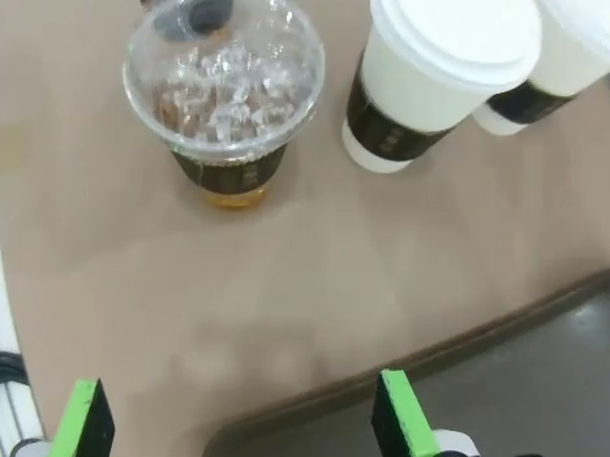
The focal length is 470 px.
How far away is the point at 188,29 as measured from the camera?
183 mm

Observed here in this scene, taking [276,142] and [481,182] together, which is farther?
[481,182]

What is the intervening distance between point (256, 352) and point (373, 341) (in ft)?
0.27

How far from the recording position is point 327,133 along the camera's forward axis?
1.171ft

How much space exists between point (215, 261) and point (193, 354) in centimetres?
6.6

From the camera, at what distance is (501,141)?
0.38m

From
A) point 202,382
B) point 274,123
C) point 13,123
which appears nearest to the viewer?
point 274,123

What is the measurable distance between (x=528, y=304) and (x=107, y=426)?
325 mm

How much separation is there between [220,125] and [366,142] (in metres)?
0.14

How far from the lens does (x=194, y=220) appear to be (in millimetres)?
327

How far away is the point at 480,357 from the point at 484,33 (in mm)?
231

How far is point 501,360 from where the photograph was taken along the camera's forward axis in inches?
12.89

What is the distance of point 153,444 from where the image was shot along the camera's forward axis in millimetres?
286

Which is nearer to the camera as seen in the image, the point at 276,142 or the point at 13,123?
the point at 276,142

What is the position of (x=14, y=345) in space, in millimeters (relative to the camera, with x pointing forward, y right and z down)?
(420, -303, 121)

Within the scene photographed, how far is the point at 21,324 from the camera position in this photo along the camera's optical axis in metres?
0.29

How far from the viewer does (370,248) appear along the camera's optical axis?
33.9 centimetres

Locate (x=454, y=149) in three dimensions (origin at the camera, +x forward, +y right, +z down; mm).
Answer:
(368, 121, -65)

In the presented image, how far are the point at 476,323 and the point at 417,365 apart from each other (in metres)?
0.07

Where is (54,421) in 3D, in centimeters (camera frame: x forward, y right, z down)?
(27.9, -17.5, 13.4)

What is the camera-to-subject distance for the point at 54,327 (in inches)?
11.64

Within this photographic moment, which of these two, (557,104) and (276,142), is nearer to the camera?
(276,142)

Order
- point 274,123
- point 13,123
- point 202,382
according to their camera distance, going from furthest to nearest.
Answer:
point 13,123 > point 202,382 > point 274,123
